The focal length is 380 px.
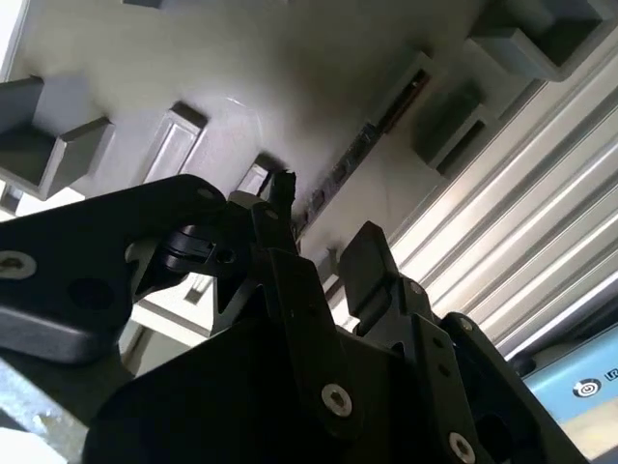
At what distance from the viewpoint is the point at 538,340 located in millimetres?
275

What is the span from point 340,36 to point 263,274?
5.15 inches

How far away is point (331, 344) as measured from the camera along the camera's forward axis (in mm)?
75

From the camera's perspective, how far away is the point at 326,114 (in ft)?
0.62

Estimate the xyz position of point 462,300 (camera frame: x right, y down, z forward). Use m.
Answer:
(0.104, 0.046, 0.256)

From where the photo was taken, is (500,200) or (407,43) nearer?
(407,43)

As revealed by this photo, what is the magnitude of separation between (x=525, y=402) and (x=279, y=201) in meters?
0.09

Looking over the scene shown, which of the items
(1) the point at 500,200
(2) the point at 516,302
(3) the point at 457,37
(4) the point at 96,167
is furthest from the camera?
(2) the point at 516,302

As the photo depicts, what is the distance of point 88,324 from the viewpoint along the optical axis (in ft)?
0.20

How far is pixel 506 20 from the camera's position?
0.17m

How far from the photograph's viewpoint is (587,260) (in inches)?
9.53

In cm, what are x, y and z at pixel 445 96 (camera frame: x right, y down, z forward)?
(6.7, -6.6, 18.6)

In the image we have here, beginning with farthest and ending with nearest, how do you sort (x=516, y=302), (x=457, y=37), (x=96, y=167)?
1. (x=516, y=302)
2. (x=96, y=167)
3. (x=457, y=37)

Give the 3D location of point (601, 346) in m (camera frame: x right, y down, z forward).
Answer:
(0.186, 0.073, 0.239)

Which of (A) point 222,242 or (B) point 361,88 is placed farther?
(B) point 361,88

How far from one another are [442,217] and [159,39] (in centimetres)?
17.5

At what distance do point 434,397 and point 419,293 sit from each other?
5.0 centimetres

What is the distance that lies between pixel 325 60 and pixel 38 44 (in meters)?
0.13

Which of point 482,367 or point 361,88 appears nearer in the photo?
point 482,367

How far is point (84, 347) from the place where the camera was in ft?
0.20

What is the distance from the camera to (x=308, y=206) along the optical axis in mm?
209

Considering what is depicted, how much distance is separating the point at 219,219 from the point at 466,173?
0.520ft

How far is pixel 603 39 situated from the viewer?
0.471ft
